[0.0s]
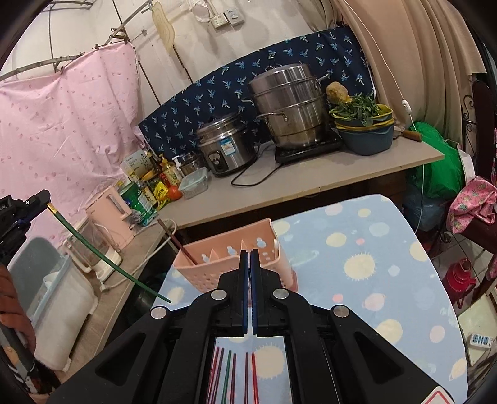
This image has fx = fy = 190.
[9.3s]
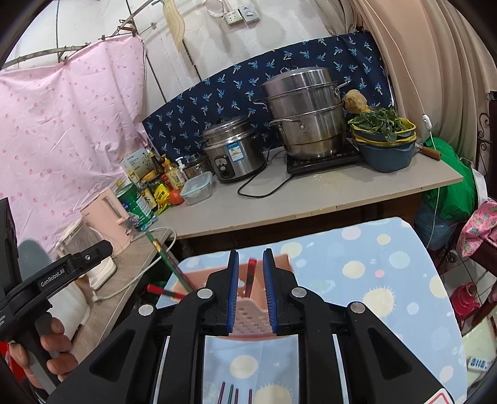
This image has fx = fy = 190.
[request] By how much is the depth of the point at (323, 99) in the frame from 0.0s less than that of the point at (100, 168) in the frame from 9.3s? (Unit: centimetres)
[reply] 13.9 centimeters
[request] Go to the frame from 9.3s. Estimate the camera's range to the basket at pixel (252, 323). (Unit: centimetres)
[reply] 25.6 centimeters
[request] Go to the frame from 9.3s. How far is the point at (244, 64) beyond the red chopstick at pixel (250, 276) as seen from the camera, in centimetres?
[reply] 58.2 centimeters
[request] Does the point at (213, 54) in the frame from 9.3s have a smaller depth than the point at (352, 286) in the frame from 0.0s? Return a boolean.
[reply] False
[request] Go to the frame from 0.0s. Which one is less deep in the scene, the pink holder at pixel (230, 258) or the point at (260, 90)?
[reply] The pink holder at pixel (230, 258)
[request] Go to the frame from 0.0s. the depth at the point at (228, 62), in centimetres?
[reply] 89.6 centimeters
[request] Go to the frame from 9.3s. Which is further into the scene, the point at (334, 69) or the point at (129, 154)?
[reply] The point at (129, 154)
